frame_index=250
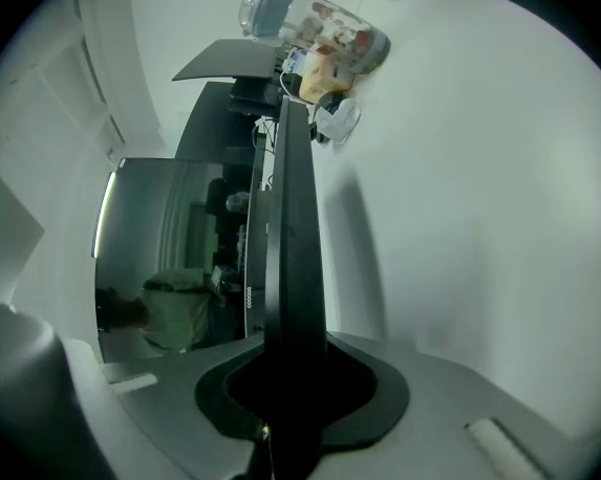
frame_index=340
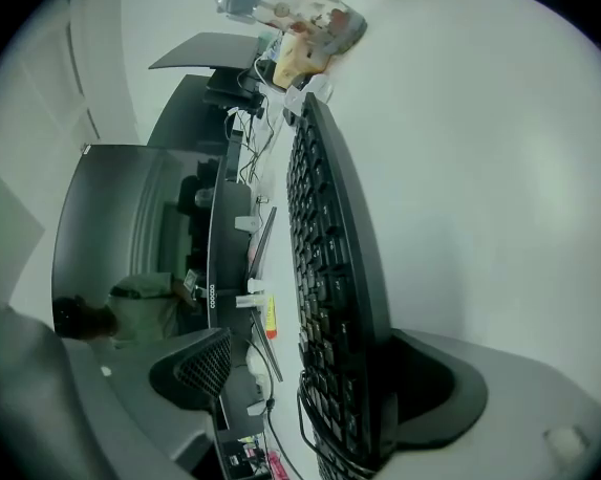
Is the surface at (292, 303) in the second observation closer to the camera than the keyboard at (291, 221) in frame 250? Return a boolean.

False

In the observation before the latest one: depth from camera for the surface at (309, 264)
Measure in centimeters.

8.5

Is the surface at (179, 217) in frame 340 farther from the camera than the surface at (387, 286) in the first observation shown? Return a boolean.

True

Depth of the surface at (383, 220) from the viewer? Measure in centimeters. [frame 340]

10.9

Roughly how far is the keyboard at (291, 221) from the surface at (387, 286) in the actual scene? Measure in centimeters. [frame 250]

11.9

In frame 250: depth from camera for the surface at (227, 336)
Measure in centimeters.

28.1

